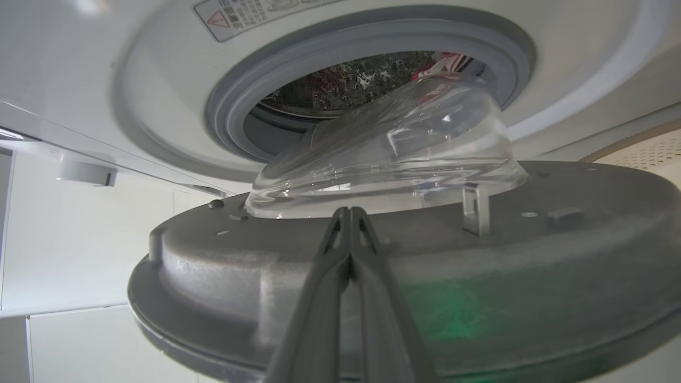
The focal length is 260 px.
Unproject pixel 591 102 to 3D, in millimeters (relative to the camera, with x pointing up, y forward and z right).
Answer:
(76, 215, 219)

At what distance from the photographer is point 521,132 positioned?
0.30 metres

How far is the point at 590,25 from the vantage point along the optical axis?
130 mm

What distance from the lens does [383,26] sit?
14.0 cm

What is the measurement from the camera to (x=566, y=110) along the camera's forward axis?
0.24m

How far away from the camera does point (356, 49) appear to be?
0.15 metres

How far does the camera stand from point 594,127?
26.6cm

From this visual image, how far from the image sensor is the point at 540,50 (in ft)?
0.51

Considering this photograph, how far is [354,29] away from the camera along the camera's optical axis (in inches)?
5.62

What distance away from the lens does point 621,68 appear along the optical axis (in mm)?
163
